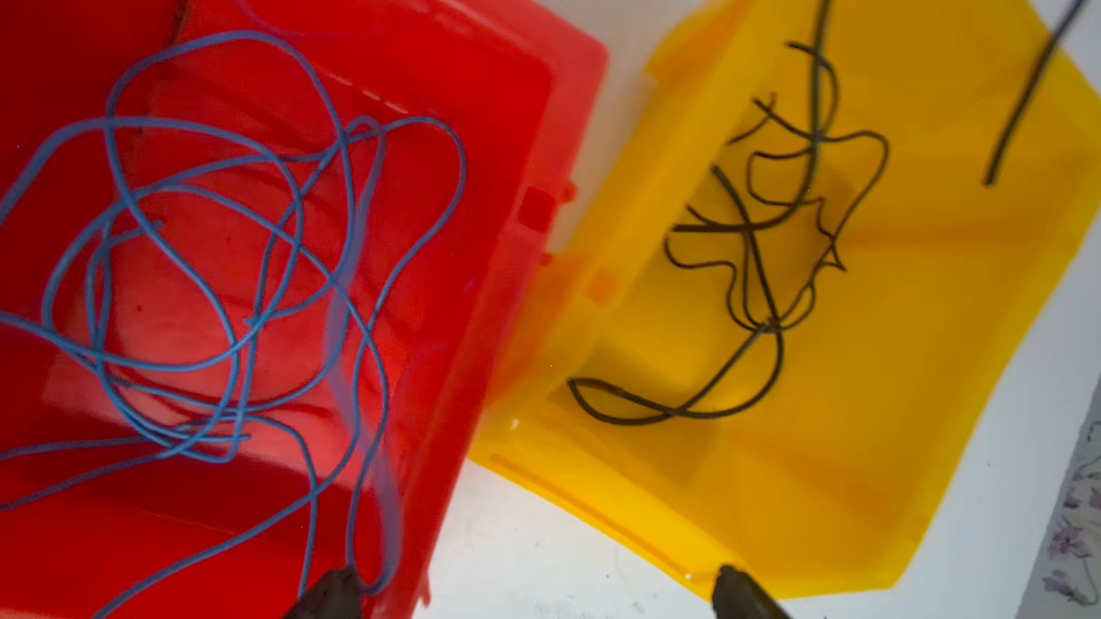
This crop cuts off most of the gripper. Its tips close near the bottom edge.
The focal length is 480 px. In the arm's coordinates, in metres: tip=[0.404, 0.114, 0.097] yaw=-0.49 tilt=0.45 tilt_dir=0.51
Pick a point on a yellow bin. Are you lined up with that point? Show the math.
Yellow bin: pixel (954, 418)
Spot straight below the gripper: (471, 447)
Gap right in the picture ≈ 0.126 m
Gap up in the picture ≈ 0.022 m
Picture right, in the arm's axes = (cos(yaw), sin(yaw)) = (cos(-0.49), sin(-0.49)) = (0.882, -0.471)
Picture up, in the arm's axes = (-sin(yaw), cos(yaw)) = (0.471, 0.882)
Move = gap right · picture right + gap up · picture up = 0.126 · (0.882, -0.471) + 0.022 · (0.471, 0.882) = (0.121, -0.040) m
Goal = tip + move = (0.404, 0.114) + (0.121, -0.040) = (0.525, 0.074) m
Distance to move = √(0.121² + (-0.040)²) = 0.127 m
Lined up (within 0.02 m)? 0.127 ≥ 0.02, so no
